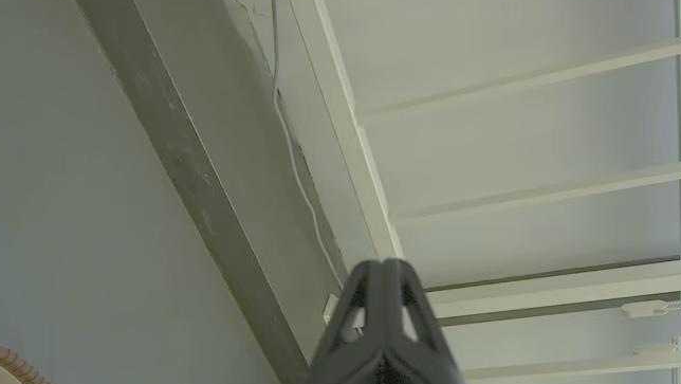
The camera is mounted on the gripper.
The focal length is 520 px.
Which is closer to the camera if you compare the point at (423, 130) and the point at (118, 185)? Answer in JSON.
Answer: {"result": "point at (118, 185)"}
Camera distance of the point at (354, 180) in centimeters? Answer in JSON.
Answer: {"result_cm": 82.4}
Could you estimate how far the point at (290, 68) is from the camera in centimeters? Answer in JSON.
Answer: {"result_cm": 95.5}
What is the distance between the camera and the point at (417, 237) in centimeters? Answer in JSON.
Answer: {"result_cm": 107.6}
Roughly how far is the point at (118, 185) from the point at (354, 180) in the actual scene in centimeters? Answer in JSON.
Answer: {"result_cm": 34.3}
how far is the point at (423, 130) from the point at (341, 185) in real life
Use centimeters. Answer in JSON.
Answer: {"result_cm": 19.5}
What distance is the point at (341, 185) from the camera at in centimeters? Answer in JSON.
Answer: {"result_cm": 104.5}
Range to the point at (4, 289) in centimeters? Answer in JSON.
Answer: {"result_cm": 48.2}
